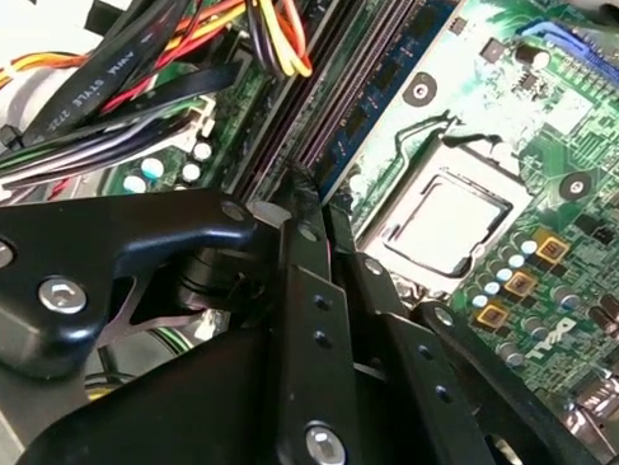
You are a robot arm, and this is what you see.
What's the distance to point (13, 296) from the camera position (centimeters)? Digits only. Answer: 6.3
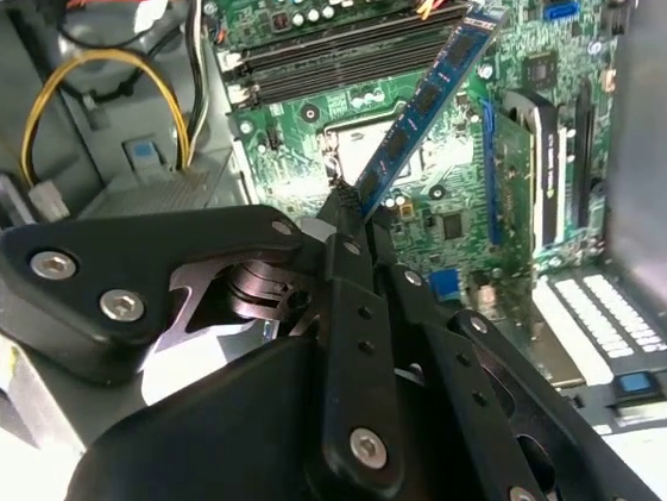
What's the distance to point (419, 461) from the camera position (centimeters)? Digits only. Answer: 7.5
